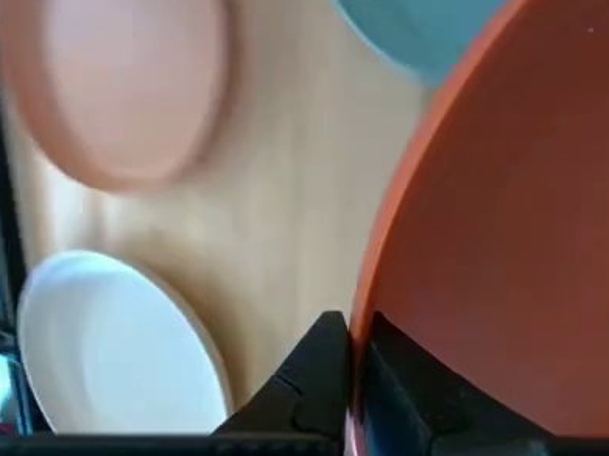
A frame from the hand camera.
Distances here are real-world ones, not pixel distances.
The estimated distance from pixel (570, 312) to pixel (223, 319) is 0.246 m.
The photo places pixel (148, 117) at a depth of 0.327 m.
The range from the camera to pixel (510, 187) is 0.113 m.
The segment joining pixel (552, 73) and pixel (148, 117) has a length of 0.272 m.
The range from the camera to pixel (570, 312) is 0.126 m.
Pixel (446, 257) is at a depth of 0.112 m.
